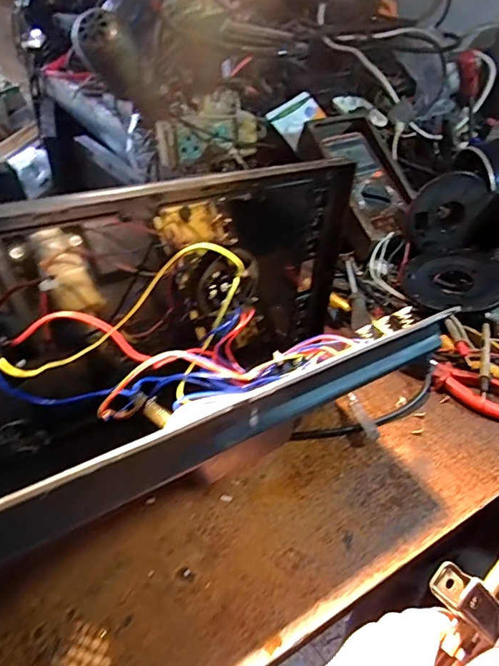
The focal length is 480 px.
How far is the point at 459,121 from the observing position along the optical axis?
0.913 m

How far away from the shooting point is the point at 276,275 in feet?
2.001

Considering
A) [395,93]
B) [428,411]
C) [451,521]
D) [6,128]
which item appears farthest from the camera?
[6,128]

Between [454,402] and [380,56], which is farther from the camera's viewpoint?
[380,56]

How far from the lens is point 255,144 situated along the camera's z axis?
72.3 cm

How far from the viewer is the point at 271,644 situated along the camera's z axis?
11.04 inches

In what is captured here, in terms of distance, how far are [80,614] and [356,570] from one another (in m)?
0.186

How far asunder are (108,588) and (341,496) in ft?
0.607

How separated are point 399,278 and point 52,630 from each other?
53.7cm

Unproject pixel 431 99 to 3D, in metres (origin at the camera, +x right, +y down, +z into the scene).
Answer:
(0.371, -0.467, 0.996)

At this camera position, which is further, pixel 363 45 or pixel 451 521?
pixel 363 45

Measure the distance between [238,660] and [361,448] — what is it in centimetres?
20.4

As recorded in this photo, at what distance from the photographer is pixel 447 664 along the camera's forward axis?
239mm

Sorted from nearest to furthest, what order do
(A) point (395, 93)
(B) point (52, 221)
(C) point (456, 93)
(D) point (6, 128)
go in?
(B) point (52, 221) → (A) point (395, 93) → (C) point (456, 93) → (D) point (6, 128)

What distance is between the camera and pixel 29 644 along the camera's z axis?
0.890ft

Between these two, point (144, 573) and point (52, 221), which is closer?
point (52, 221)

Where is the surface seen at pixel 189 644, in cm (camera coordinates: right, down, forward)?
(-3.7, 19.1, 27.8)

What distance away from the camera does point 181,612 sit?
0.292 meters

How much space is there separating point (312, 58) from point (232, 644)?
1.047 meters

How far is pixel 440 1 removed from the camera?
137.4 cm

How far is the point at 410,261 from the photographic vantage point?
62.8 centimetres

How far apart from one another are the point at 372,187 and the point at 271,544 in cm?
53.6

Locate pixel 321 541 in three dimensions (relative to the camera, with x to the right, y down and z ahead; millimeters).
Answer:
(54, 156, 340)
